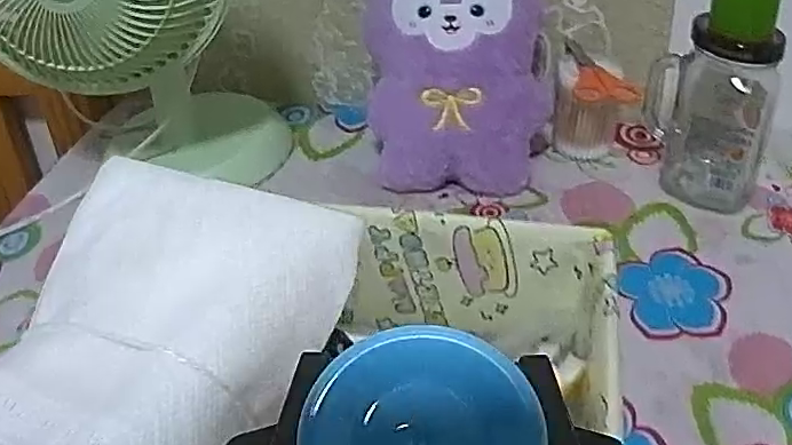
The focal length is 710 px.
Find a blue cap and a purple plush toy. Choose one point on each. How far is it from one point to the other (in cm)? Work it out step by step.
Blue cap: pixel (419, 434), depth ~ 7.4 cm
Purple plush toy: pixel (458, 109), depth ~ 52.1 cm
Offset across the image ~ 9.5 cm
Depth offset = 52.1 - 7.4 = 44.7 cm
Total distance = sqrt(offset across the image**2 + depth offset**2) = sqrt(9.5**2 + 44.7**2) = 45.7 cm
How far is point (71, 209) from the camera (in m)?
0.54
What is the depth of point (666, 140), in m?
0.53
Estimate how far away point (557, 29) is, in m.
0.61
